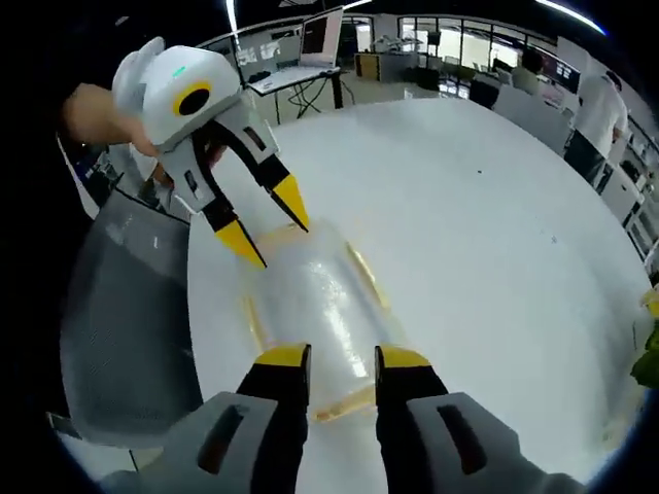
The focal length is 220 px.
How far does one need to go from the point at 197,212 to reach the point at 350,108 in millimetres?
695

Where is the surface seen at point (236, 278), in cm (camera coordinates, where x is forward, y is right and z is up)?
(28.3, -14.3, -3.9)

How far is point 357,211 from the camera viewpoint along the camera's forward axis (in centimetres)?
33.0

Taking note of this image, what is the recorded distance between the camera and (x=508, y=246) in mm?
263

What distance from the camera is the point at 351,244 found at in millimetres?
296

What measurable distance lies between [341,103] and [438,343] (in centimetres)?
92.7

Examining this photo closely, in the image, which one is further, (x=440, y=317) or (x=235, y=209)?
(x=235, y=209)

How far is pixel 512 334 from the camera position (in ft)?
0.625

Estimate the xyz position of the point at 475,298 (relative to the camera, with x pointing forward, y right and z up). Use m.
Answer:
(0.228, 0.171, -0.060)

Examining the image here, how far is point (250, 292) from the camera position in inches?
10.56

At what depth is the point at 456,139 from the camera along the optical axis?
1.525 feet

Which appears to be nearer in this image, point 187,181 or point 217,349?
point 187,181

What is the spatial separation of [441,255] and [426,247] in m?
0.023

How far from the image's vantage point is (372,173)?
38.6cm

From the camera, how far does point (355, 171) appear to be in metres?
0.395

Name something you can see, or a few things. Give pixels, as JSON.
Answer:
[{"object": "grey chair", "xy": [125, 329]}]

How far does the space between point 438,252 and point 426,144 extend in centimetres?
31.8

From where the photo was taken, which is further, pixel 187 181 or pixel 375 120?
pixel 375 120
